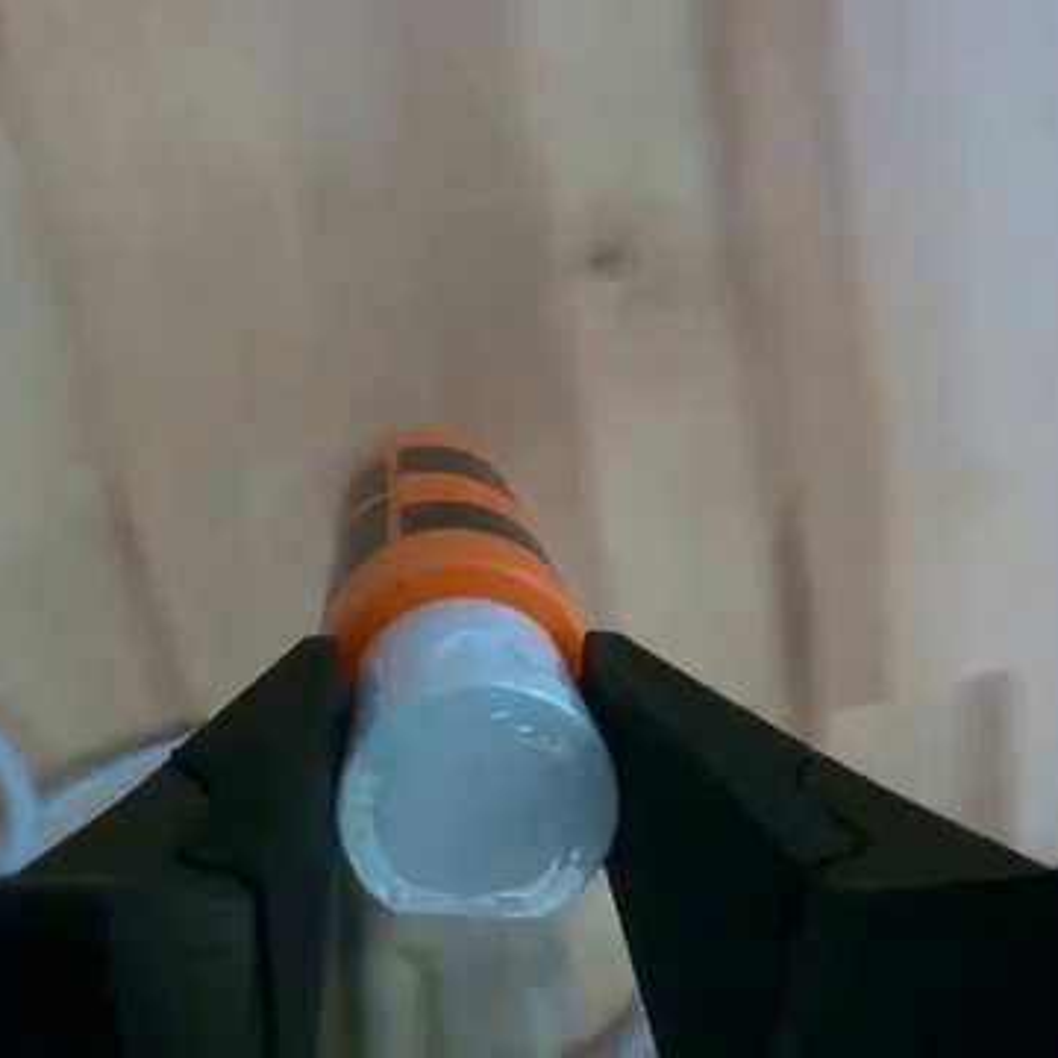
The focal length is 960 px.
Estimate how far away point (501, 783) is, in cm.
8.8
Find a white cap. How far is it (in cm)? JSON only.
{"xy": [477, 792], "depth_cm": 8.8}
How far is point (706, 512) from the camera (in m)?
0.197
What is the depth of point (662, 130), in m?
0.174
